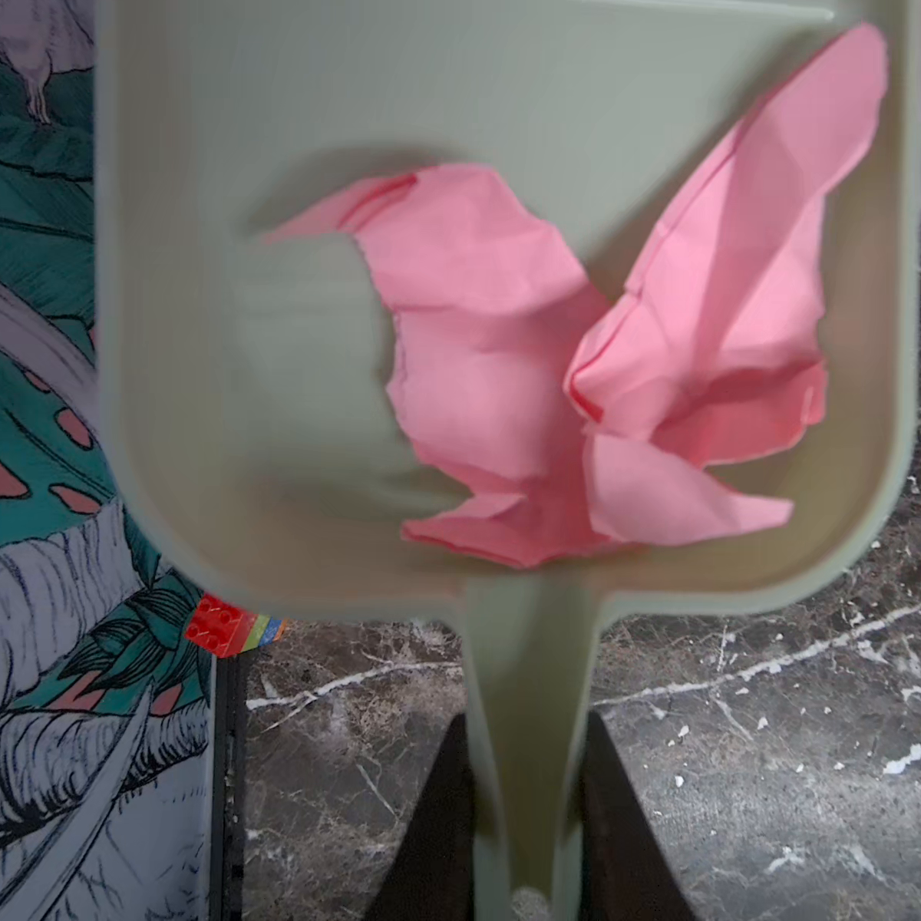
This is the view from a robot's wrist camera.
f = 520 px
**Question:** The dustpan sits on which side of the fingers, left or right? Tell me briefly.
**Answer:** Relative to the end effector, the dustpan falls on the left.

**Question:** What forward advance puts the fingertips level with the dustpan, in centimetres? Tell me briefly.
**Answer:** Looking down the gripper's axis, the fingertips are behind the dustpan by 4.2 centimetres.

